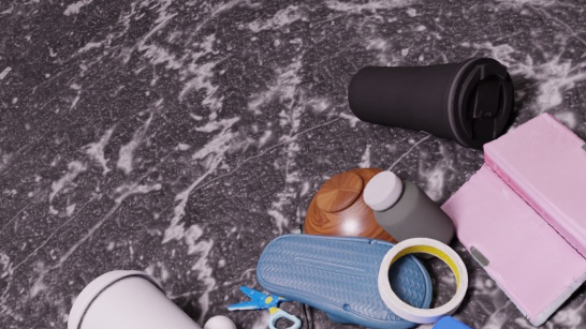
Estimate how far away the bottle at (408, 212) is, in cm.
108.3
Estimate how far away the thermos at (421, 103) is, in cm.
121.2
